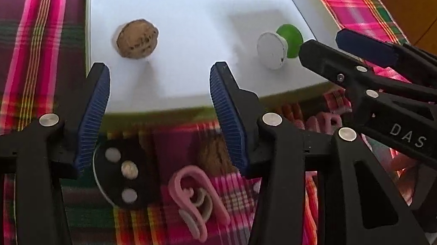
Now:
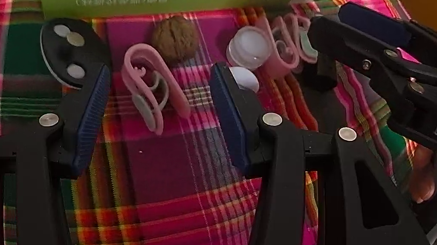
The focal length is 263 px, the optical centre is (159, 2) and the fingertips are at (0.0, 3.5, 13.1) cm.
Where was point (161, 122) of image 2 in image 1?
[205, 232]
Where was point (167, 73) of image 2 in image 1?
[211, 189]
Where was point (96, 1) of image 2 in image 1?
[146, 123]
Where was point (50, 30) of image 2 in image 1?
[102, 155]
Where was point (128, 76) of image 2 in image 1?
[177, 196]
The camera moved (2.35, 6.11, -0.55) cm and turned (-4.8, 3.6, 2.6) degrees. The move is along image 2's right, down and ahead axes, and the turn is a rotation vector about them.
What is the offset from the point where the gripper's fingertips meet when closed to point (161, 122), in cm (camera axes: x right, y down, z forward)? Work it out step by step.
Same point in image 1: (205, 232)
Lens distortion: too large to triangulate
Estimated depth ≈ 11.9 cm
Right of the camera ≈ 0.1 cm
Down from the camera ≈ 5.9 cm
From the fingertips = (right, down, depth) − fingertips = (0.1, 5.9, 11.9) − (0.0, 3.5, 13.1) = (0.1, 2.4, -1.2) cm
Would closing now pinch that exact spot? no
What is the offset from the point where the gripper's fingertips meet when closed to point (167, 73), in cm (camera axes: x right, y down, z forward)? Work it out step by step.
Same point in image 1: (211, 189)
Lens distortion: too large to triangulate
Estimated depth ≈ 13.7 cm
Right of the camera = (x − centre x) × depth ÷ focal length = (167 − 159) × 13.7 ÷ 263 = 0.4 cm
Down from the camera = (y − centre y) × depth ÷ focal length = (73 − 2) × 13.7 ÷ 263 = 3.7 cm
From the fingertips = (right, down, depth) − fingertips = (0.4, 3.7, 13.7) − (0.0, 3.5, 13.1) = (0.4, 0.2, 0.6) cm
Would closing now pinch that exact spot? maybe
